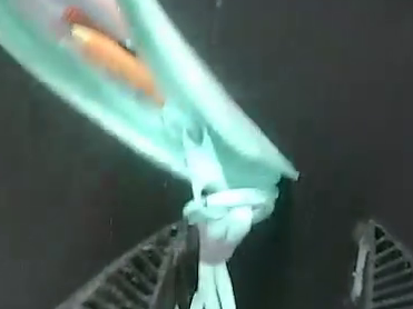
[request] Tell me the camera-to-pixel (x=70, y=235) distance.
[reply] Its depth is about 29.7 centimeters.
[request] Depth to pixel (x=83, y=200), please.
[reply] Around 30.5 centimeters.
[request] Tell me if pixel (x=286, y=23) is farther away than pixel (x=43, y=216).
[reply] Yep.
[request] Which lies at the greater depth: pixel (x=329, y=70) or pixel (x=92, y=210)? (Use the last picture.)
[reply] Pixel (x=329, y=70) is the more distant one.
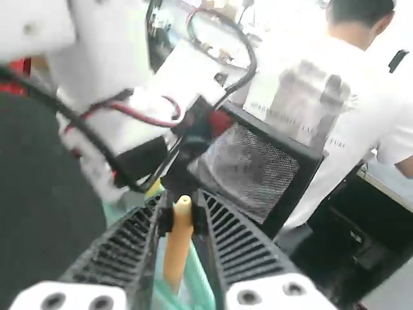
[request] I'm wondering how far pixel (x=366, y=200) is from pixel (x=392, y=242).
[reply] My estimate is 22.7 centimeters.
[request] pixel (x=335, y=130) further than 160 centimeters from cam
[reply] Nope.
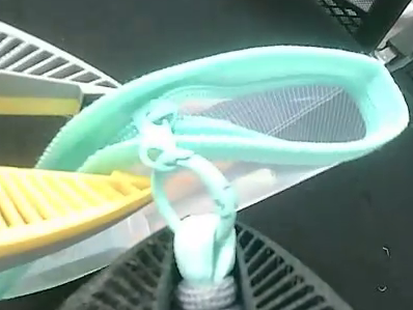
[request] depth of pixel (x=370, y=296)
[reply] 35.3 centimeters, roughly.
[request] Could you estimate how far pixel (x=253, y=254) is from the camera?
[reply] The camera is 11.6 centimeters from pixel (x=253, y=254).
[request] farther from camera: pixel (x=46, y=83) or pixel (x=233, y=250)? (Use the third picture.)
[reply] Pixel (x=46, y=83) is the more distant one.
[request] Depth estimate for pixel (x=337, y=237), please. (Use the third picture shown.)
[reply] I'd estimate 37.3 centimeters.
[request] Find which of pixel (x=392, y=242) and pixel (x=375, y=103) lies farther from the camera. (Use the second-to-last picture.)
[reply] Pixel (x=392, y=242) is more distant.
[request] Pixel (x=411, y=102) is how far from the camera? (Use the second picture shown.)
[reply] I'd estimate 59.9 centimeters.
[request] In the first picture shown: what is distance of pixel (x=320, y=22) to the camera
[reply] Its depth is about 37.2 centimeters.
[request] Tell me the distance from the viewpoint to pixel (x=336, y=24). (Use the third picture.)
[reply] 51.3 centimeters from the camera.
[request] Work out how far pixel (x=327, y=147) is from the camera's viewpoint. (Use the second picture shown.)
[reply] Pixel (x=327, y=147) sits about 67.4 centimeters away.
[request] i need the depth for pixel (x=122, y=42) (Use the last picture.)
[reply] That's 41.9 centimeters.
